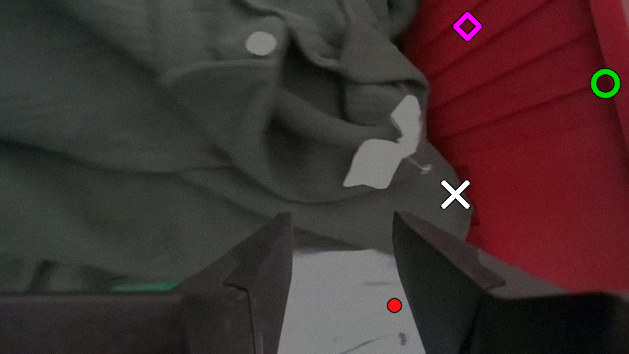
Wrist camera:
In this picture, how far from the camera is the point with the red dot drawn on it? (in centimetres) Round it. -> 27
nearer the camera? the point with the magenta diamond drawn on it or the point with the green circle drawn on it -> point with the green circle drawn on it
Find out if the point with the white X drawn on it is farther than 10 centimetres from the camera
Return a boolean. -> True
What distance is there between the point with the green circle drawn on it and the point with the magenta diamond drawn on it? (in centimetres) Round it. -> 13
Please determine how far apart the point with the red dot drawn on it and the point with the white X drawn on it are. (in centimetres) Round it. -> 11
